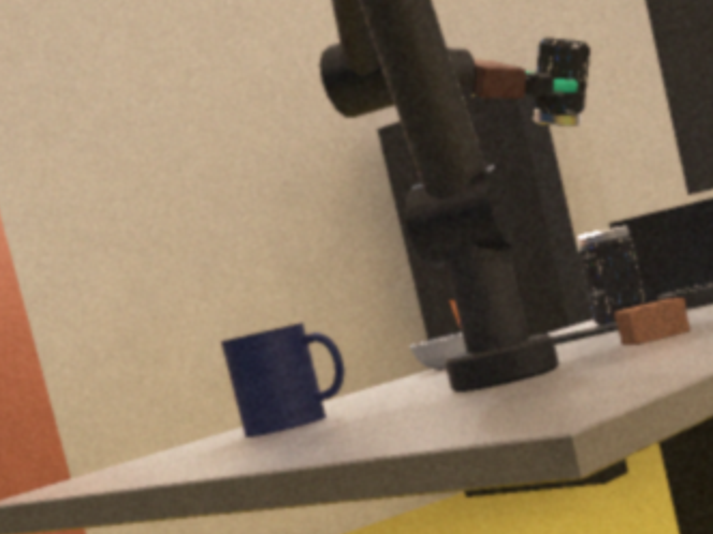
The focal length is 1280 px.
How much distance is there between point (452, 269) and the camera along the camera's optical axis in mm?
1251

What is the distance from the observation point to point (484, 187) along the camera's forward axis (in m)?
1.217

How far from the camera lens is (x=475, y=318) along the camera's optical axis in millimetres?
1238

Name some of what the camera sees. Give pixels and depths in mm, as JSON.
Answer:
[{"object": "box", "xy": [651, 322], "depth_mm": 1302}, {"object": "jar", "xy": [610, 273], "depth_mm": 1753}]

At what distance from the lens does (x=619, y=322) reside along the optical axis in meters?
1.332

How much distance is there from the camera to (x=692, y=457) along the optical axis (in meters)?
2.040

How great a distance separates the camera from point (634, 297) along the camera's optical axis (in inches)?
69.12

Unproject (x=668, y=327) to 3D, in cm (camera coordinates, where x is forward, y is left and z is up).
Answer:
(130.5, -32.4, -6.1)

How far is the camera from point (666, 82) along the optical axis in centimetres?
162.1

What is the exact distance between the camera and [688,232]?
78.37 inches

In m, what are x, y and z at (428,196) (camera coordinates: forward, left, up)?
(1.252, -0.070, 0.069)
